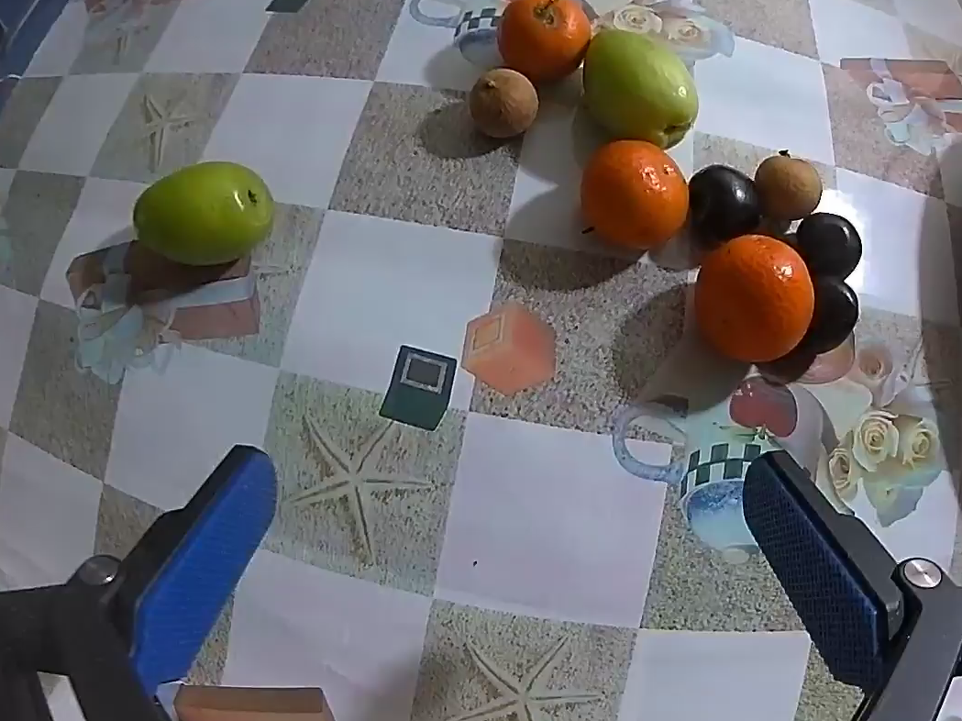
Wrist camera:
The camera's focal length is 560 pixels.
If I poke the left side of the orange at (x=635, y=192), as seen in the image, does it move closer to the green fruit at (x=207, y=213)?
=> No.
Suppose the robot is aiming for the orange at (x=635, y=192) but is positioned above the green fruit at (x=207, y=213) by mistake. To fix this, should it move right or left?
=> Right.
